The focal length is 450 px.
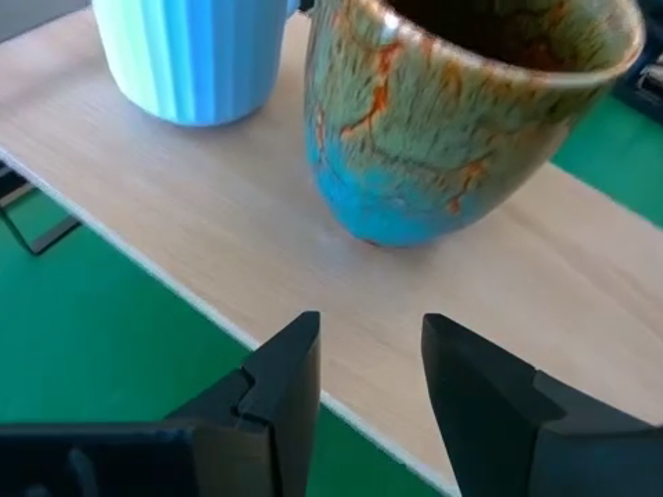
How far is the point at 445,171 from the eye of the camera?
0.140m

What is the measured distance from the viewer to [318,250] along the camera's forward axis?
21.1cm

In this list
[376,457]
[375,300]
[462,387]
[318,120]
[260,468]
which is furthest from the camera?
[376,457]

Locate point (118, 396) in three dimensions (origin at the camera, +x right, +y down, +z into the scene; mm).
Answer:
(-144, 101, 300)

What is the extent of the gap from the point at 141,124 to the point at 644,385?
0.915 feet

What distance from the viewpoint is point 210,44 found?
183 mm

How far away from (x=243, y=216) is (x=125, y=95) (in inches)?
3.73

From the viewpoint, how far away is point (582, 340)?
217 mm

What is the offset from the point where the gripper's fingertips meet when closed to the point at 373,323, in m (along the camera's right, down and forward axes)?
(0.008, 0.013, 0.090)

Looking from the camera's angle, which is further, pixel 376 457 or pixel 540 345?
pixel 376 457

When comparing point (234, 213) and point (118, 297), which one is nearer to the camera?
point (234, 213)

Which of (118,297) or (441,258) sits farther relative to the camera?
(118,297)

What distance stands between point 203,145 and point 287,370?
0.179 m

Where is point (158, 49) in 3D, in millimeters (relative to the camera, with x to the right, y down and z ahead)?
(-70, -81, 182)

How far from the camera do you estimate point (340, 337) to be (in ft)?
0.634

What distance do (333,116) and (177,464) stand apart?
130 millimetres

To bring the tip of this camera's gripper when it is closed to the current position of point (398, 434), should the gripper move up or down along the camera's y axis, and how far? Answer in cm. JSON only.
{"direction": "down", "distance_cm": 5.5}

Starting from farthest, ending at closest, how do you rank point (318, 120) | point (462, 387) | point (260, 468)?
point (318, 120)
point (462, 387)
point (260, 468)

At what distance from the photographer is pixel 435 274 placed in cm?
21.8

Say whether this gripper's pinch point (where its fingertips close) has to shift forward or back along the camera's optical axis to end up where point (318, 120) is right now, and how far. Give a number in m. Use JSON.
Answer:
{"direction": "forward", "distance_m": 0.049}

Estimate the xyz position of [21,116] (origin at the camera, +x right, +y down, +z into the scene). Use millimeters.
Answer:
(-149, -63, 213)

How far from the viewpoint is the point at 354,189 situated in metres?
0.165

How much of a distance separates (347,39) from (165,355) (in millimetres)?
267

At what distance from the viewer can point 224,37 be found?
183 millimetres

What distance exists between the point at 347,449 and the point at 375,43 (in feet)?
0.909

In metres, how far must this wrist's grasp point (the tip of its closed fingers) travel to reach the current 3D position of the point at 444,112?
0.062

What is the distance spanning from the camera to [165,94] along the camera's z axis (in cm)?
20.2
